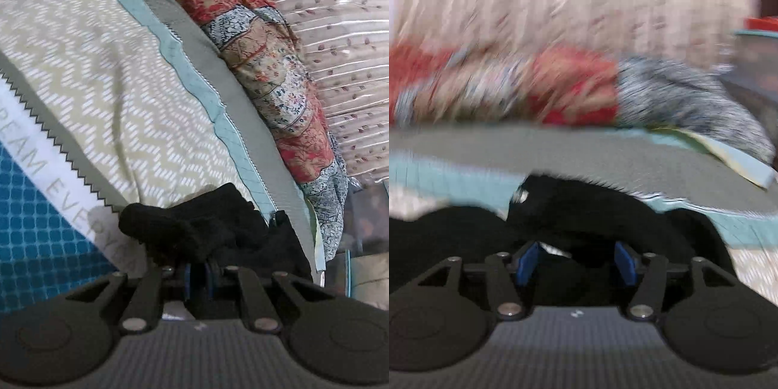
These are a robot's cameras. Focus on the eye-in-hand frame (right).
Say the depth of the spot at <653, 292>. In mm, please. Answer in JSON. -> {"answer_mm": 65}
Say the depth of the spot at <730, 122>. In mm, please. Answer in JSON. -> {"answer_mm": 507}
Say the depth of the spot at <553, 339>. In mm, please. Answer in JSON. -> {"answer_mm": 45}
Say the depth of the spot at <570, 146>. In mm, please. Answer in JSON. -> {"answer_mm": 460}
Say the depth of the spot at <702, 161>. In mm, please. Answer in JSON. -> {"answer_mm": 458}
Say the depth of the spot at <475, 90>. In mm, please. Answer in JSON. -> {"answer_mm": 484}
